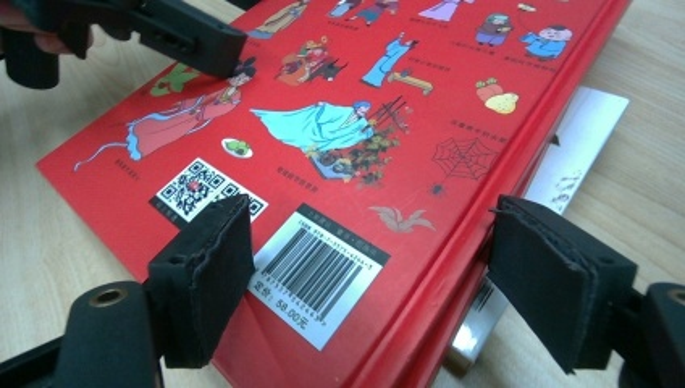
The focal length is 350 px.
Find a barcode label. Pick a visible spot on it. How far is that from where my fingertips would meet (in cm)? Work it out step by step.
Where the fingertips would meet: pixel (369, 214), depth ≈ 11.2 cm
Barcode label: pixel (323, 270), depth ≈ 8.9 cm
Forward = object depth - fingertip depth = 8.9 - 11.2 = -2.3 cm
Right of the fingertips ≈ -1.3 cm
Down from the fingertips ≈ 1.3 cm
Total distance = √(forward² + right² + down²) = √((-2.3)² + (-1.3)² + 1.3²) = 2.9 cm
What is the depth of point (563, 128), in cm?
14.0
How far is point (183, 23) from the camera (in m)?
0.141
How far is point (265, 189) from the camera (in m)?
0.108
